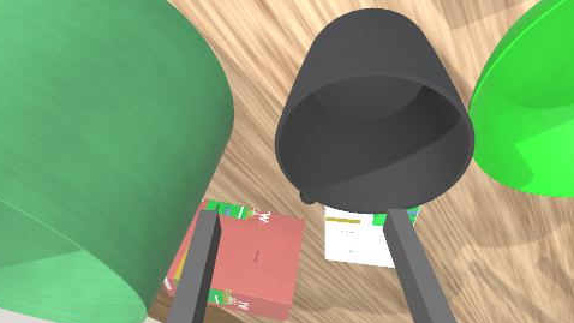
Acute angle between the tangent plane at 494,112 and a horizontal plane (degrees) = 61
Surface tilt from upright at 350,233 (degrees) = 90
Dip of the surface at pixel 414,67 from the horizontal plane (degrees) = 89
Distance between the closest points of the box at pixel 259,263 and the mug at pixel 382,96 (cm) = 12.3
